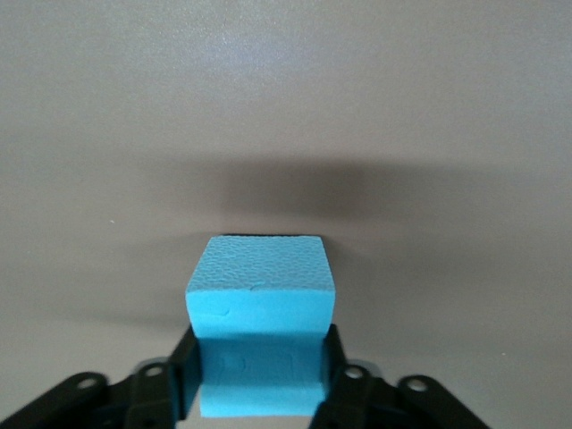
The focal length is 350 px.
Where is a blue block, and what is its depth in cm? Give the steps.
Position in the image: (261, 292)
Edges: (193, 326), (328, 326)
Apparent span = 328 - 193 = 135 px
Physical span ≈ 5.4 cm
Distance = focal length × physical span / apparent span = 350 × 5.4 / 135 = 14.0 cm
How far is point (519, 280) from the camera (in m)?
0.21
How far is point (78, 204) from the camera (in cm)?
19.9
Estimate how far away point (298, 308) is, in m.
0.14
